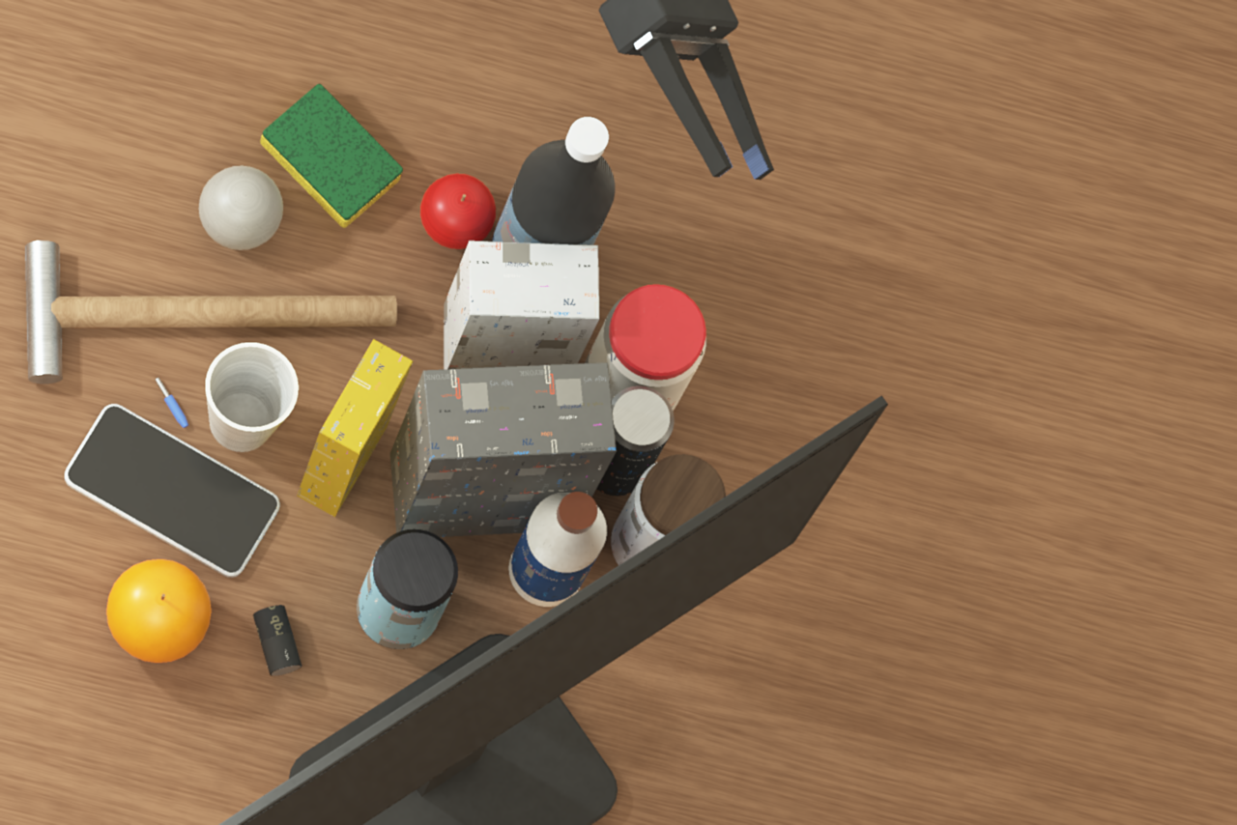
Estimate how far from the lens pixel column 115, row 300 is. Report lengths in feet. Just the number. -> 14.5
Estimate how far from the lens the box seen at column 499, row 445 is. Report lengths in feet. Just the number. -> 13.9
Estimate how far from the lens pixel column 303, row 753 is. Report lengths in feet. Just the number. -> 14.3
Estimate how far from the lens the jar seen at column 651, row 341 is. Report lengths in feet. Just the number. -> 14.3
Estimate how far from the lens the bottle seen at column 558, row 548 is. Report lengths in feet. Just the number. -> 14.1
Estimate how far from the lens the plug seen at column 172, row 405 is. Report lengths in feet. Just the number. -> 14.5
